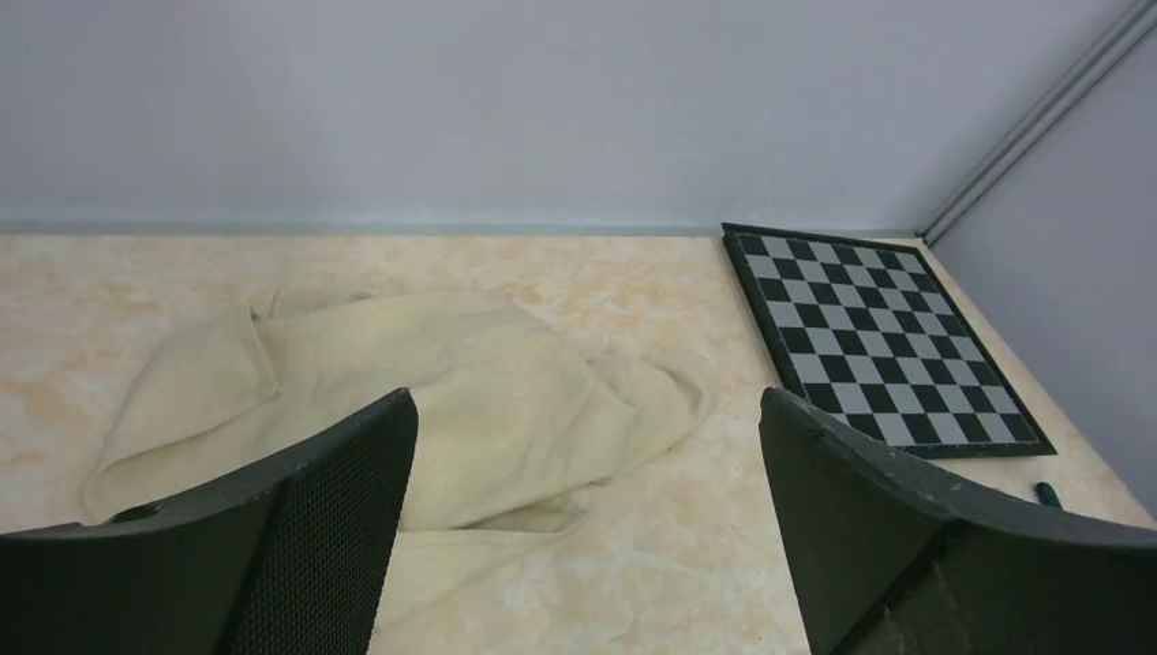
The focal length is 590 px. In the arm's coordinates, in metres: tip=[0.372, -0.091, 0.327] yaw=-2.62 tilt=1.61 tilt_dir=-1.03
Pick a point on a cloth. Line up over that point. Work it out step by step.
Cloth: pixel (543, 416)
Spot straight below the gripper: below the picture
Offset right in the picture ≈ 0.038 m
Offset up in the picture ≈ 0.178 m
Picture right, in the arm's axes = (cos(yaw), sin(yaw)) = (cos(-2.62), sin(-2.62)) = (-0.867, -0.498)
Picture up, in the arm's axes = (-sin(yaw), cos(yaw)) = (0.498, -0.867)
Move = offset right · picture right + offset up · picture up = 0.038 · (-0.867, -0.498) + 0.178 · (0.498, -0.867) = (0.056, -0.173) m
Target = tip + move = (0.372, -0.091) + (0.056, -0.173) = (0.428, -0.264) m
Length of the move = √(0.056² + (-0.173)²) = 0.182 m
Already lined up (within 0.02 m)? 0.182 ≥ 0.02, so no
